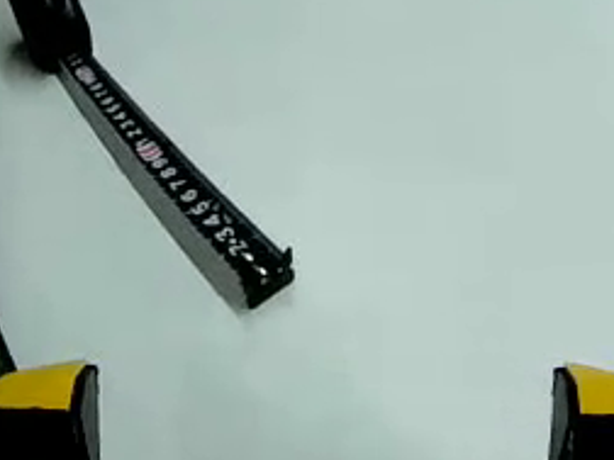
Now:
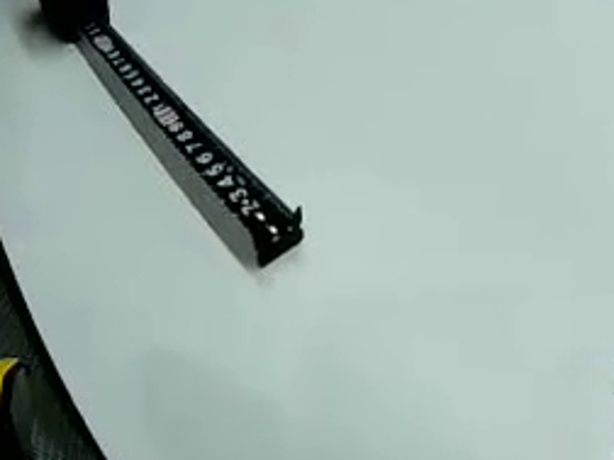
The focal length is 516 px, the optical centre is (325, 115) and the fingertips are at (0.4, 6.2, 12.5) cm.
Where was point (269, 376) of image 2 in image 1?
[258, 420]
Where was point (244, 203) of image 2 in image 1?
[231, 243]
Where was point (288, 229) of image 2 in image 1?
[278, 271]
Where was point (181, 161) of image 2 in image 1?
[165, 199]
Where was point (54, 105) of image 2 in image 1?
[35, 137]
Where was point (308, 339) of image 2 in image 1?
[298, 381]
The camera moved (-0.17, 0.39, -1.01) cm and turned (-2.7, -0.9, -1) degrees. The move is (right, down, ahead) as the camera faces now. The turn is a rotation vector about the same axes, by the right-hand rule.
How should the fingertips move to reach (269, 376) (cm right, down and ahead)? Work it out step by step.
Match in image 1: (258, 420)
Lens distortion: too large to triangulate
Depth by eye ≈ 18.0 cm
Right of the camera ≈ -2.1 cm
Down from the camera ≈ 10.1 cm
From the fingertips = (right, down, depth) - fingertips = (-2.1, 10.1, 18.0) - (0.4, 6.2, 12.5) = (-2.5, 3.9, 5.5) cm
If I closed now, would that point be between the fingertips? no
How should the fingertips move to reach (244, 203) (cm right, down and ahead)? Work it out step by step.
Match in image 1: (231, 243)
Lens distortion: too large to triangulate
Depth by eye ≈ 23.0 cm
Right of the camera = (x - centre x) · depth / focal length = (244 - 325) · 23.0 / 516 = -3.6 cm
Down from the camera = (y - centre y) · depth / focal length = (203 - 115) · 23.0 / 516 = 3.9 cm
From the fingertips = (right, down, depth) - fingertips = (-3.6, 3.9, 23.0) - (0.4, 6.2, 12.5) = (-4.0, -2.3, 10.5) cm
If I closed now, would that point be between the fingertips? no
